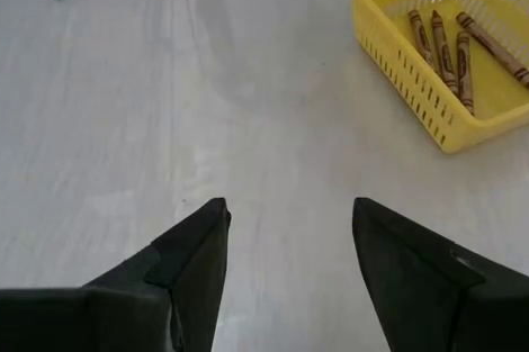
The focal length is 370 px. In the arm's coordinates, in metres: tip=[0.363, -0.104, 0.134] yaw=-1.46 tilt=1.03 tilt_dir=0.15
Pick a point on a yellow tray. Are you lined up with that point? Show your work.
Yellow tray: pixel (478, 48)
Going straight down, the gripper lands at: (291, 318)
Gap right in the picture ≈ 0.158 m
Gap up in the picture ≈ 0.186 m
Picture right, in the arm's axes = (cos(yaw), sin(yaw)) = (cos(-1.46), sin(-1.46)) = (0.111, -0.994)
Picture up, in the arm's axes = (-sin(yaw), cos(yaw)) = (0.994, 0.111)
Move = gap right * picture right + gap up * picture up = 0.158 * (0.111, -0.994) + 0.186 * (0.994, 0.111) = (0.202, -0.136) m
Goal = tip + move = (0.363, -0.104) + (0.202, -0.136) = (0.565, -0.240) m
Distance to move = sqrt(0.202^2 + (-0.136)^2) = 0.244 m
Lined up (within 0.02 m)? 0.244 >= 0.02, so no
